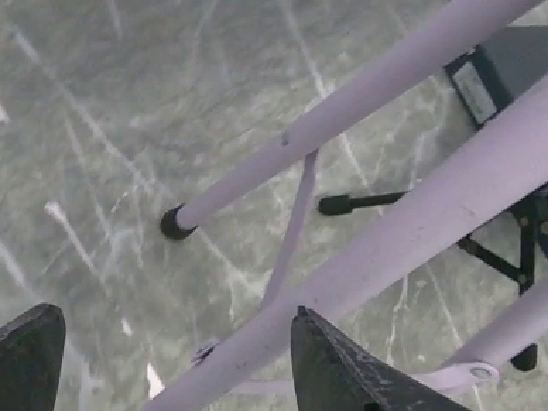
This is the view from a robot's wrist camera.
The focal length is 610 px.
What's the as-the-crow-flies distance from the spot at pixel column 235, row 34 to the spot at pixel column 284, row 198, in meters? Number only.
0.145
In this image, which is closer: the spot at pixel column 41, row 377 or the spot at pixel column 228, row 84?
spot at pixel column 41, row 377
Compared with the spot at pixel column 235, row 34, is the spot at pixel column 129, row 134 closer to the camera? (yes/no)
Yes
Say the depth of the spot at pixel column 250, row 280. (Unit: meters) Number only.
0.383
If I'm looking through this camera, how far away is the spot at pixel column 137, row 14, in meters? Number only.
0.450
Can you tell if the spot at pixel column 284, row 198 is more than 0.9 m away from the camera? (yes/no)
No
